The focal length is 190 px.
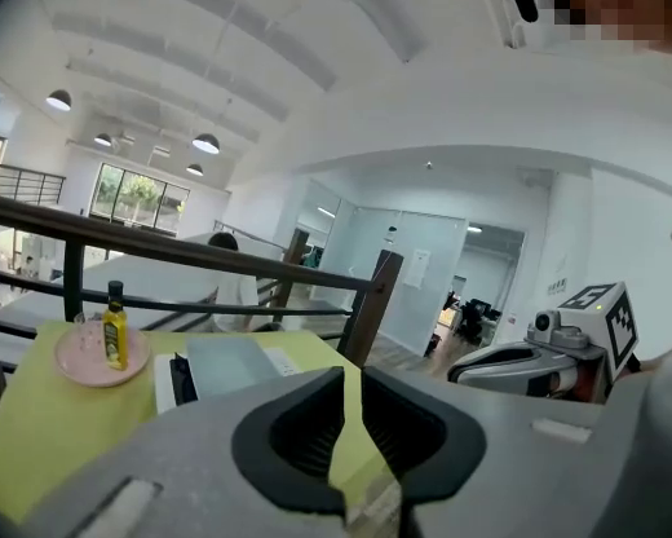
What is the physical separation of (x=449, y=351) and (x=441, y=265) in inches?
77.50

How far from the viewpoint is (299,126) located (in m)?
3.005

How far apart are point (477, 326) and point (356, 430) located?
6208mm

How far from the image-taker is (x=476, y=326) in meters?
4.863

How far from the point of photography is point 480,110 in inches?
39.66

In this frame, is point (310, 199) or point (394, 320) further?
point (310, 199)

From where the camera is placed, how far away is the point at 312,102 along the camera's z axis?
2.912m

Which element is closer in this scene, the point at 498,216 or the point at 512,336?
the point at 512,336

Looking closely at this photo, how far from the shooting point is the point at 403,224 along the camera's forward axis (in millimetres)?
3532

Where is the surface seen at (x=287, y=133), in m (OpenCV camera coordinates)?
(-0.948, -2.570, 3.269)

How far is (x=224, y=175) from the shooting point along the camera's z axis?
5491 mm

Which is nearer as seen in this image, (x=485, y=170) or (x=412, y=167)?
(x=485, y=170)

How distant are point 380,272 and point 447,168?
109.13 inches

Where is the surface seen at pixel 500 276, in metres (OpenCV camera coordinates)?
(5.070, 0.194, 4.863)

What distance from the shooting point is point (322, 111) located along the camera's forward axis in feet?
8.410

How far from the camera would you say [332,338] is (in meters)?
1.210

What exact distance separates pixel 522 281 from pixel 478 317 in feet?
11.499
